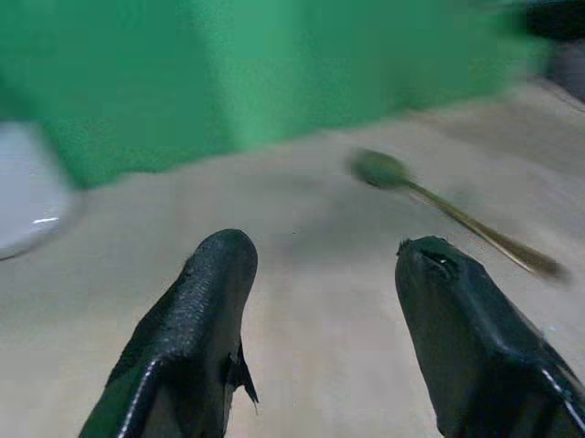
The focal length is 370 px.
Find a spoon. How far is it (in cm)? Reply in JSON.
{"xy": [402, 178], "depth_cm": 32.1}
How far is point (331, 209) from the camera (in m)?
0.314
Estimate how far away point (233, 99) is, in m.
0.382
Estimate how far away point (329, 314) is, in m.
0.232
